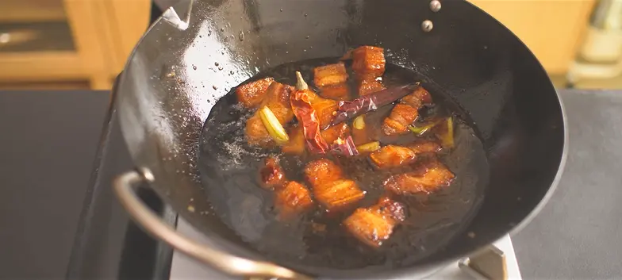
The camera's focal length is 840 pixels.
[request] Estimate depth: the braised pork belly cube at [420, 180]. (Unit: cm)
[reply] 56.8
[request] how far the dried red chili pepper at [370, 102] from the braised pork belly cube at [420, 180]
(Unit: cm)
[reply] 8.7
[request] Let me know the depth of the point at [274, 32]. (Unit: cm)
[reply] 67.2
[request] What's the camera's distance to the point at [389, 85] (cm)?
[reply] 65.4
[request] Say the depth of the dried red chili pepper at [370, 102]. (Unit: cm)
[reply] 62.8
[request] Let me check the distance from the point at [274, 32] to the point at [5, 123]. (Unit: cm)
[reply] 22.5
